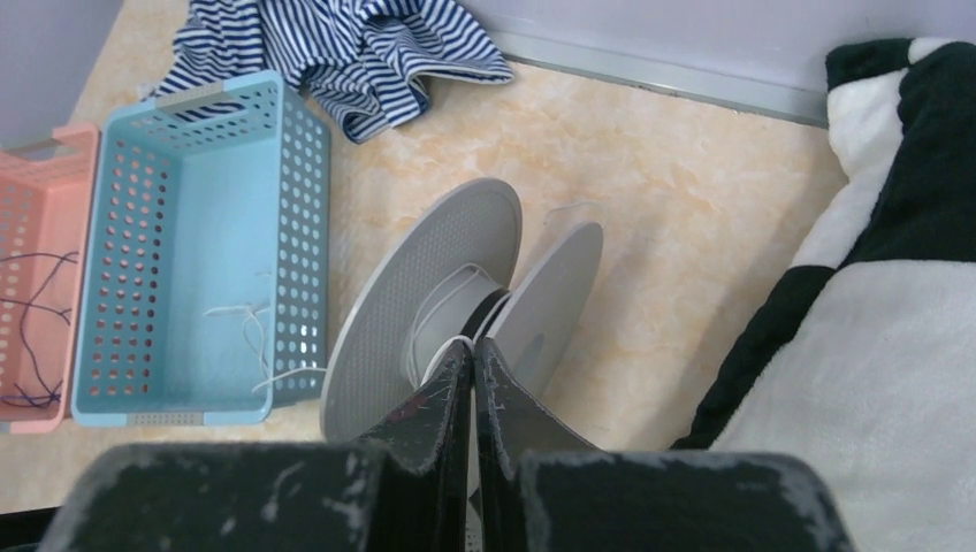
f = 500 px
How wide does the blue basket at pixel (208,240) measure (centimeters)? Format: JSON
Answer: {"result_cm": 22.0}
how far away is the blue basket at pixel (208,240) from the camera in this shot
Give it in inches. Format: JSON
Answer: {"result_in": 20.5}
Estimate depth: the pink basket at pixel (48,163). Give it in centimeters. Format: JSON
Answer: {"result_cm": 54.9}
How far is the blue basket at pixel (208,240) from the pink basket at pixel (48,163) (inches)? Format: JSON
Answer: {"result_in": 8.5}
